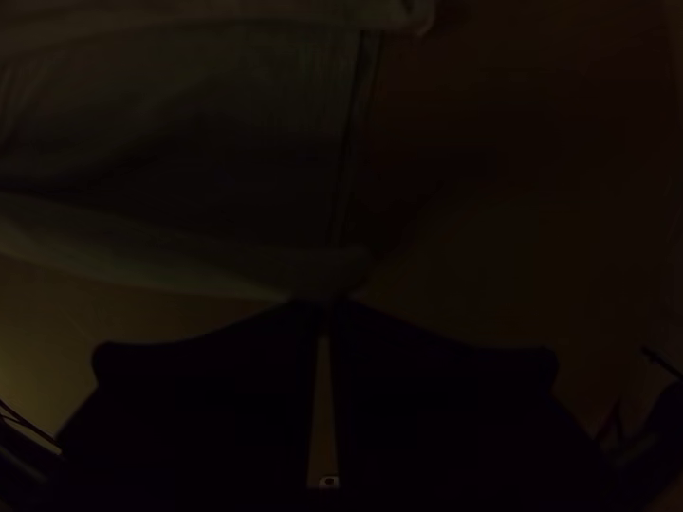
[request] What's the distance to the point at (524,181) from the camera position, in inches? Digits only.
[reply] 6.7
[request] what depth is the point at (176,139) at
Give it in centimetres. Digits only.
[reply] 15.5
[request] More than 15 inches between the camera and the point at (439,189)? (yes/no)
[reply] no
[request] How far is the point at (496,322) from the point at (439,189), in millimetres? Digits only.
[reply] 99
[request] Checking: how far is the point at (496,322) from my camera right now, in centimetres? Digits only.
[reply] 19.6
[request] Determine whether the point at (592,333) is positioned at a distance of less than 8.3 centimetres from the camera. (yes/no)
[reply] no
